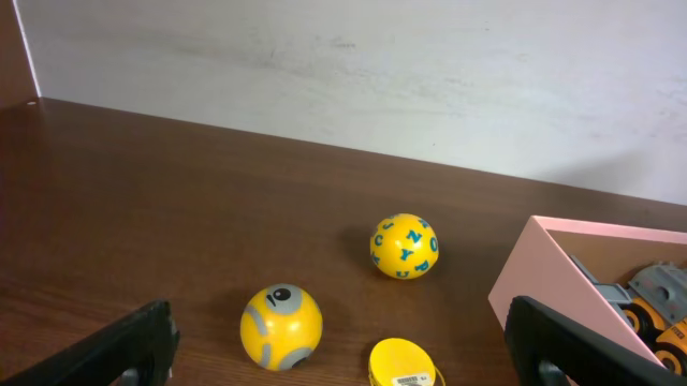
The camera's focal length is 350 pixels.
### From the camera's view, is my hand to the right of the yellow ball at x=282, y=315?
Yes

### Are the jaws located right of the lettered ball at x=404, y=242 in this frame?
No

### Starting from the lettered ball at x=404, y=242, which way in the image do you go to reach the yellow ball at x=282, y=315: up or down?
down

